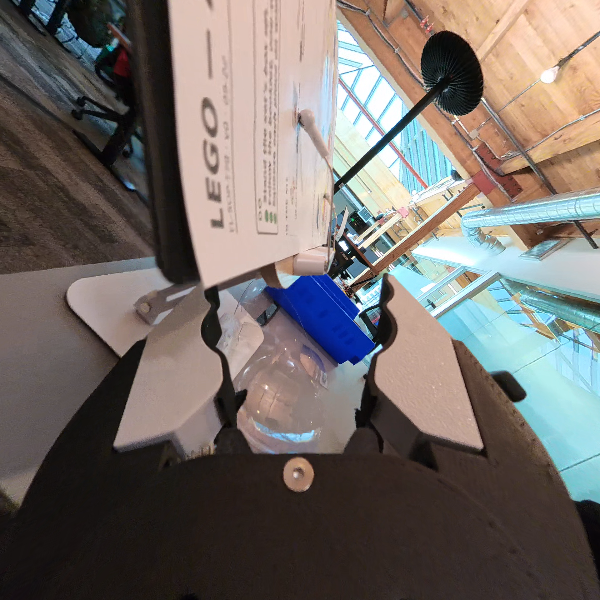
The distance between the lens and the point at x=422, y=5 is 3.06 m.
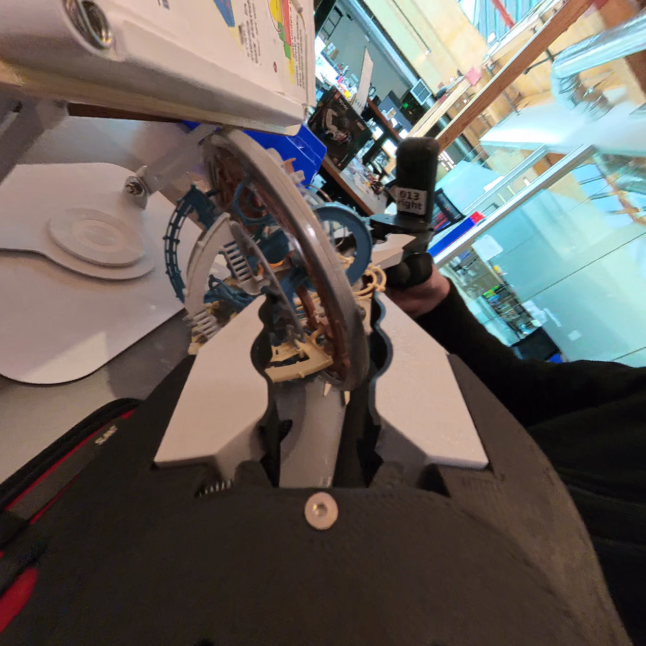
The distance between the lens and the point at x=40, y=476 is 0.13 m.
